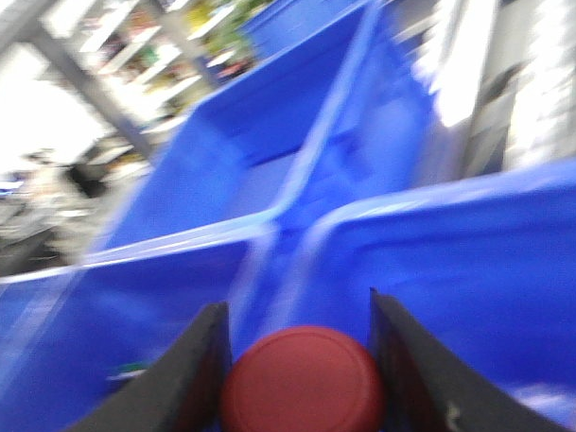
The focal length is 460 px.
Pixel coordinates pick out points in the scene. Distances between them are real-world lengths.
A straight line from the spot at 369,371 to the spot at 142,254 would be 18.5 in long.
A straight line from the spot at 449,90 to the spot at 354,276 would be 15.2 in long.
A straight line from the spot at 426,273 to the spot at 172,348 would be 10.6 in long.
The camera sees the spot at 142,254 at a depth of 20.8 in.
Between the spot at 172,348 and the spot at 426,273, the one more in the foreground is the spot at 172,348.
